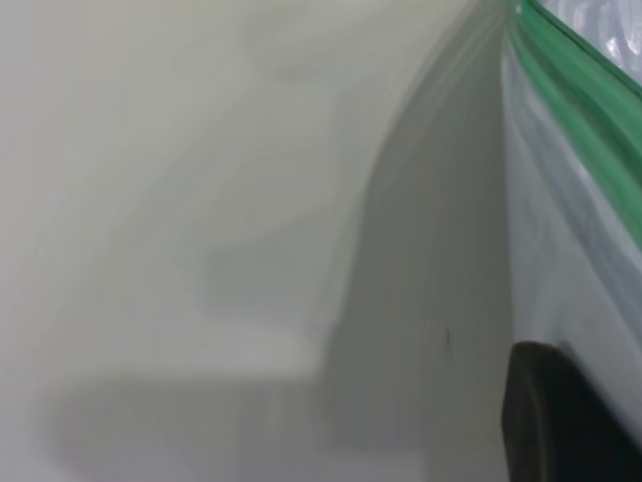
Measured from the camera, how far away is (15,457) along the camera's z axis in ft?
0.617

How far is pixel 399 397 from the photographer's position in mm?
211

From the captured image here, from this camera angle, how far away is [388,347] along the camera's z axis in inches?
8.50

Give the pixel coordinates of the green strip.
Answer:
(582, 90)

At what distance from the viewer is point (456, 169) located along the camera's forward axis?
0.788ft

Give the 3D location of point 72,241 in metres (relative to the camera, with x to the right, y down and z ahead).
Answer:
(-0.085, -0.002, 0.207)

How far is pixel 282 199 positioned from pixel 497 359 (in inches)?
3.82

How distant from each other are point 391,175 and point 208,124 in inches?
2.77

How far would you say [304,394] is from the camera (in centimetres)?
21.0

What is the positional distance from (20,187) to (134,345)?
0.066 m

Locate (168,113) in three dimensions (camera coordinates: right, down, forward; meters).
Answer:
(-0.057, -0.048, 0.219)

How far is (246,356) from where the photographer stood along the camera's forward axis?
0.210m

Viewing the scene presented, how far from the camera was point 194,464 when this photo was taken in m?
0.199

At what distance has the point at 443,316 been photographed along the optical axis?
8.82 inches

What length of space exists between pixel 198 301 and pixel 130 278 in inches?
0.93
